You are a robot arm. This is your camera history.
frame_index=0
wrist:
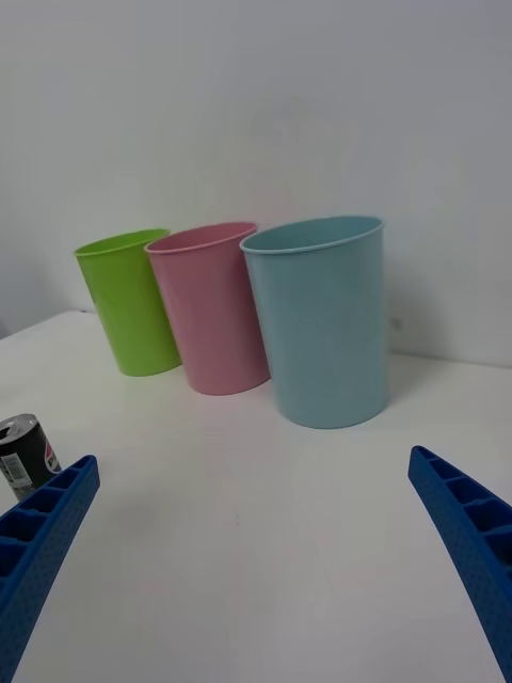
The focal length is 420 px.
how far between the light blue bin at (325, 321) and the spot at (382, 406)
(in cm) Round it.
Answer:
15 centimetres
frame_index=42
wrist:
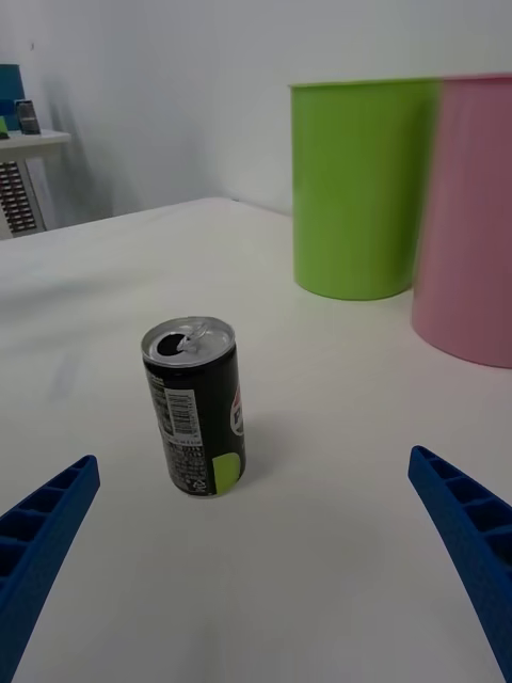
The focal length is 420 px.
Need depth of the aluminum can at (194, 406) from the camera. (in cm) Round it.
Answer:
23 centimetres
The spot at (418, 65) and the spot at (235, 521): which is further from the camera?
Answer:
the spot at (418, 65)
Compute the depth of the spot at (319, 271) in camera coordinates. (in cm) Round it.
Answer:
50 centimetres
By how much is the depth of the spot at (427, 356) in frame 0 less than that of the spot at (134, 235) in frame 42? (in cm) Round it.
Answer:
15 centimetres
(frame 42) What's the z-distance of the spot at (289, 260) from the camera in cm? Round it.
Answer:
62 centimetres
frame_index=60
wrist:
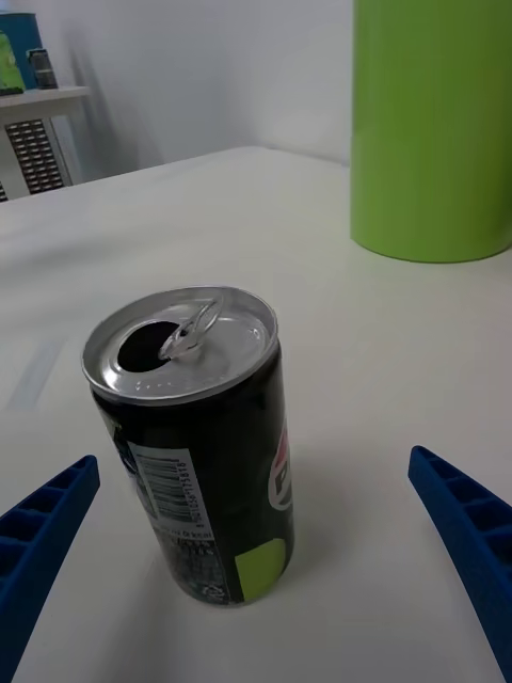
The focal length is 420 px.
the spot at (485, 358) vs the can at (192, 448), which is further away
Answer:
the spot at (485, 358)
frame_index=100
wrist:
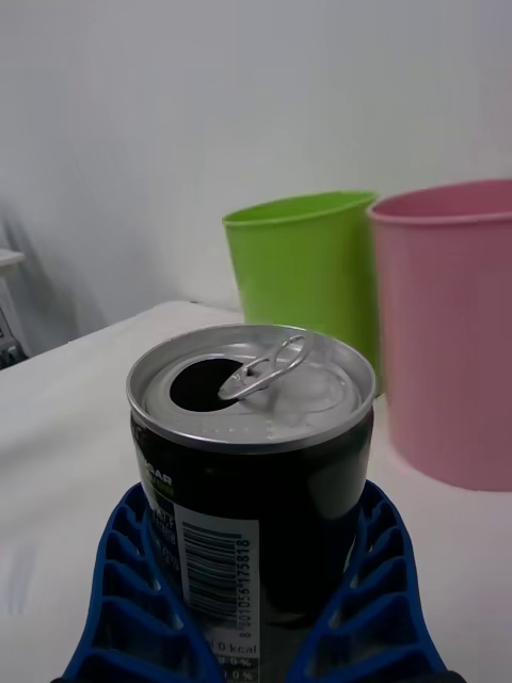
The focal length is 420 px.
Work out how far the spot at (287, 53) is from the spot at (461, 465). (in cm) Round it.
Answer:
51 centimetres
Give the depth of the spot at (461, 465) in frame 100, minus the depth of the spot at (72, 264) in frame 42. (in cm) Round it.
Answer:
-31 centimetres
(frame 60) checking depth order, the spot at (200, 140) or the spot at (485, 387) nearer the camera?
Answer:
the spot at (485, 387)
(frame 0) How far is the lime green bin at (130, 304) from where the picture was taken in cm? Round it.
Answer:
68 centimetres
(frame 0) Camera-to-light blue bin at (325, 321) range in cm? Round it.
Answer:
44 centimetres
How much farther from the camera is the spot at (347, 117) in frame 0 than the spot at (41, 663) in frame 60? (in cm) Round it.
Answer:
39 centimetres
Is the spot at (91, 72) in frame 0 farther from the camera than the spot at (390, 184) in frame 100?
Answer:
yep
